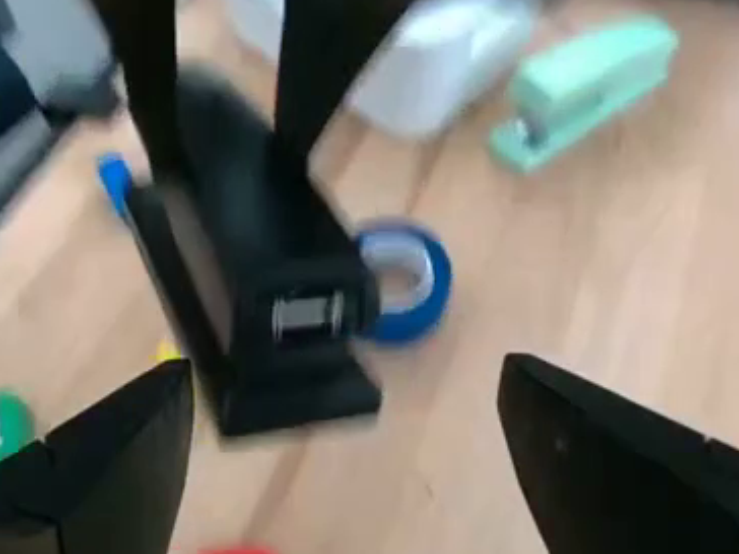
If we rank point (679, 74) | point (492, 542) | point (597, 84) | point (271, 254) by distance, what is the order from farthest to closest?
1. point (679, 74)
2. point (597, 84)
3. point (492, 542)
4. point (271, 254)

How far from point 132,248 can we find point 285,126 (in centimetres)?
23.0

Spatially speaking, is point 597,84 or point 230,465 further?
point 597,84

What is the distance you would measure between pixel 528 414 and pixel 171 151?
4.04 inches

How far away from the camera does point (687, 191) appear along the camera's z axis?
382 mm

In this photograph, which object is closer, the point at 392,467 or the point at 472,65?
the point at 392,467

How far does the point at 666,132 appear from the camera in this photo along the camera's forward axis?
0.405m

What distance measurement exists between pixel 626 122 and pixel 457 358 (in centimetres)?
18.8

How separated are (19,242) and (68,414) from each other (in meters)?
0.121

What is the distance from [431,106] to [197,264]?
279 millimetres

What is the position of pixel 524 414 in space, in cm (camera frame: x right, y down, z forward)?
(2.2, 2.0, 10.0)

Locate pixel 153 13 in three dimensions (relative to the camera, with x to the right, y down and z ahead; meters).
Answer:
(-0.041, -0.050, 0.118)

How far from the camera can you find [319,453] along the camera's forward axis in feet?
0.994

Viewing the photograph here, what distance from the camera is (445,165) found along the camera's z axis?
39.4 centimetres

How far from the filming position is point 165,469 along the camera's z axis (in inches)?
3.37

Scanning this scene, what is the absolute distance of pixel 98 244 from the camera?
36.6cm

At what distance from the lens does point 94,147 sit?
1.333 feet

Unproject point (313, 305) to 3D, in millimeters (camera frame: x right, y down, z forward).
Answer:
(-11, 5, 125)

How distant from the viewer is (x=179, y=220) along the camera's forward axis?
15.1 centimetres

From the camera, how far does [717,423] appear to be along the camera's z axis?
313 mm

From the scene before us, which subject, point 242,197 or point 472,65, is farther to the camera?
point 472,65

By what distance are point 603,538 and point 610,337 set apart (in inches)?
10.54

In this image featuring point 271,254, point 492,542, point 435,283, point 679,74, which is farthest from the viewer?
point 679,74
